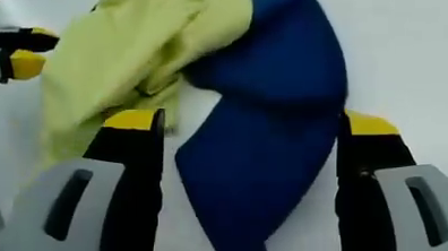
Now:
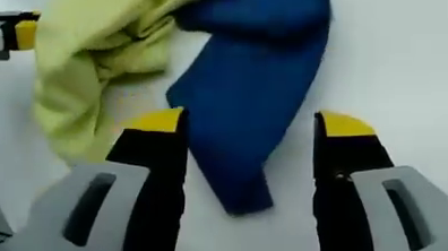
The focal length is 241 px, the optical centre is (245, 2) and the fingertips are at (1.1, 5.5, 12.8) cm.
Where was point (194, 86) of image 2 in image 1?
[202, 151]
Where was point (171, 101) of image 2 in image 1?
[179, 162]
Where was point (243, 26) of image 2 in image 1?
[256, 93]
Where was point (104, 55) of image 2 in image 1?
[112, 110]
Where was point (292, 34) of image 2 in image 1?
[306, 106]
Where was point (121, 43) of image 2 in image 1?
[129, 99]
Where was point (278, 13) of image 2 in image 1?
[293, 80]
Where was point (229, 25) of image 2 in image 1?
[241, 89]
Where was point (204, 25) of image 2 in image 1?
[214, 85]
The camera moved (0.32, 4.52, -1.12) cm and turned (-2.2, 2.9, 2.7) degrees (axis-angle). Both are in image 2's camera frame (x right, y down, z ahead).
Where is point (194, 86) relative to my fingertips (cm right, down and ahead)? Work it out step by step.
In image 1: (202, 151)
Lens distortion: too large to triangulate
Depth by eye ≈ 16.4 cm
Right of the camera ≈ -3.7 cm
Down from the camera ≈ 6.1 cm
From the fingertips = (right, down, depth) - fingertips = (-3.7, 6.1, 16.4) - (1.1, 5.5, 12.8) = (-4.8, 0.6, 3.6) cm
Between the fingers? no
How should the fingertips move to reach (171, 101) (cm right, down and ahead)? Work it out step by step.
In image 1: (179, 162)
Lens distortion: too large to triangulate
Depth by eye ≈ 15.8 cm
Right of the camera ≈ -5.3 cm
Down from the camera ≈ 7.2 cm
From the fingertips = (right, down, depth) - fingertips = (-5.3, 7.2, 15.8) - (1.1, 5.5, 12.8) = (-6.4, 1.7, 3.0) cm
Between the fingers? no
